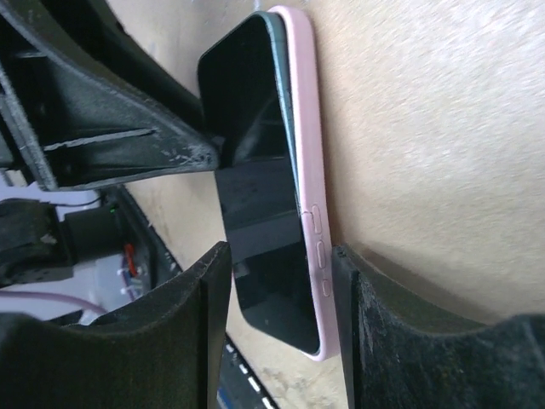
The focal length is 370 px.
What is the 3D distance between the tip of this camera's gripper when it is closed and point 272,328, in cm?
6.1

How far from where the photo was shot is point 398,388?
0.06m

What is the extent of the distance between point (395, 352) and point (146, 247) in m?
0.37

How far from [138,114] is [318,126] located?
82 mm

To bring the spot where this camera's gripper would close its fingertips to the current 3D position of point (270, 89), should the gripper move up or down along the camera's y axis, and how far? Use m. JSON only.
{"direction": "up", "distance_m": 0.065}

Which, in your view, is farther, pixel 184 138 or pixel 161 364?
pixel 184 138

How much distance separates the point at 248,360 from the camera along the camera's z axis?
27.2 centimetres

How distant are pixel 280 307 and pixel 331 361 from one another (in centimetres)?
4.1

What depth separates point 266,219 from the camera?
174mm

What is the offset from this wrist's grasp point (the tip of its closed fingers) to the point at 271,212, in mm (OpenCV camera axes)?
(-4, -14, 20)

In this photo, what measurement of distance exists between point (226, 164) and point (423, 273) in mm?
111

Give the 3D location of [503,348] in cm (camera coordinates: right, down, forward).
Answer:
(2.4, 1.5, 3.8)

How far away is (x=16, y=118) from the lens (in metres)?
0.16

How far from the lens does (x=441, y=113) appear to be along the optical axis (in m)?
0.11

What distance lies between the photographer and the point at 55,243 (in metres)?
0.40

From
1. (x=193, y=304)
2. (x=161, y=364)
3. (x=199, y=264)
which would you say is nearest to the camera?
(x=161, y=364)

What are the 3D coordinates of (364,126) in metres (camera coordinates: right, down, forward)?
(0.035, -0.029, 0.138)

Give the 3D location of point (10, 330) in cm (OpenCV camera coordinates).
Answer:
(-2.4, 1.2, 3.5)

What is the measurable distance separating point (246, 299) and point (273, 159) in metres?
0.09

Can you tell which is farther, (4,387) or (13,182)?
(13,182)

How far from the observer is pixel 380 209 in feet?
0.46

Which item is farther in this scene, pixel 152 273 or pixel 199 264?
pixel 152 273

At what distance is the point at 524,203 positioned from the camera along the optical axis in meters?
0.10

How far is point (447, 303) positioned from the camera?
4.87 inches

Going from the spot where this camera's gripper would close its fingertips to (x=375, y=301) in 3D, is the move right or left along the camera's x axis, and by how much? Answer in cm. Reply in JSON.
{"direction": "right", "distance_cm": 2.0}

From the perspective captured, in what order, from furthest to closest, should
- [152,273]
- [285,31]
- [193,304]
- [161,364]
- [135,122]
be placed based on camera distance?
[152,273]
[135,122]
[285,31]
[193,304]
[161,364]

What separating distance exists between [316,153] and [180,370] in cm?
9.9
